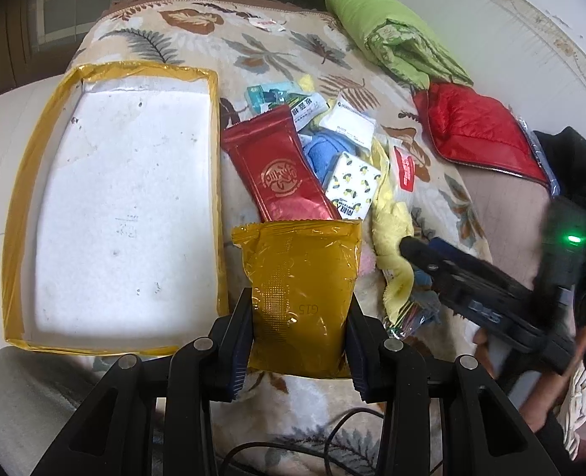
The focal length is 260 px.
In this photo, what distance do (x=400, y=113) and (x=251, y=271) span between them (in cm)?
52.9

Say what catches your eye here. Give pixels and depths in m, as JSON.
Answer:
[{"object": "rolled green blanket", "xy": [392, 40], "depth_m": 0.389}, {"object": "red quilted cushion", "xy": [480, 128], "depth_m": 0.391}, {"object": "gold foil pouch", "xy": [300, 279], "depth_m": 0.104}]

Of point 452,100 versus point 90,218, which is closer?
point 90,218

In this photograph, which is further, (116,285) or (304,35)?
(304,35)

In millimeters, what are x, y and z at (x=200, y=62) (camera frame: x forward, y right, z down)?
(295, -135, -253)

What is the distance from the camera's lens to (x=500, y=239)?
39.5 centimetres

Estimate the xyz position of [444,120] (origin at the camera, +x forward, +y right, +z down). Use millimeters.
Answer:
(435, 318, -247)

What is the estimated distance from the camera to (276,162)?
9.53 inches

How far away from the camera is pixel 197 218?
22.1 centimetres

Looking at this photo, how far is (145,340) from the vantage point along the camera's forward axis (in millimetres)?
167

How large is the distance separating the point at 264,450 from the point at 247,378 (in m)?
0.09

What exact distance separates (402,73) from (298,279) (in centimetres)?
58.6

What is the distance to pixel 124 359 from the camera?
0.210 ft

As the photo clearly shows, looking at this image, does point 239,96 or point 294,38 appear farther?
point 294,38

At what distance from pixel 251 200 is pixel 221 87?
0.581 ft

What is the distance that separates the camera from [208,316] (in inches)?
7.68

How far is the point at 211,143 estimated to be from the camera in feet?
0.77

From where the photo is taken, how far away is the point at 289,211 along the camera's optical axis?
0.23m
